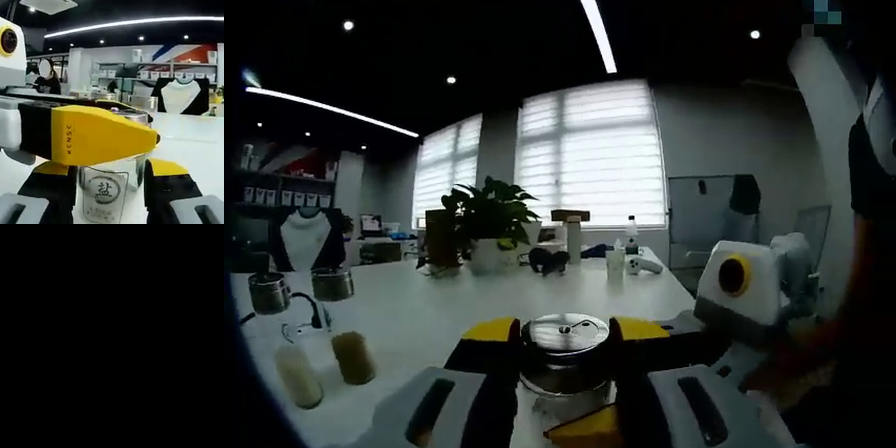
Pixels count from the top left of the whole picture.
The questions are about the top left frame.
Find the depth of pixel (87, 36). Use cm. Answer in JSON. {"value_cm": 530.6}
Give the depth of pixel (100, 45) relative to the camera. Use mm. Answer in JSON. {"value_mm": 5587}
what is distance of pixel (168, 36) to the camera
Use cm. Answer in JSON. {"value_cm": 494.9}
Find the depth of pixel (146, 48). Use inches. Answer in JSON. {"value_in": 210.1}
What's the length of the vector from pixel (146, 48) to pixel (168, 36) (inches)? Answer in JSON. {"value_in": 33.9}
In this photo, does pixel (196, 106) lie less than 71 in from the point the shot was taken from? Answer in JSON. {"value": true}
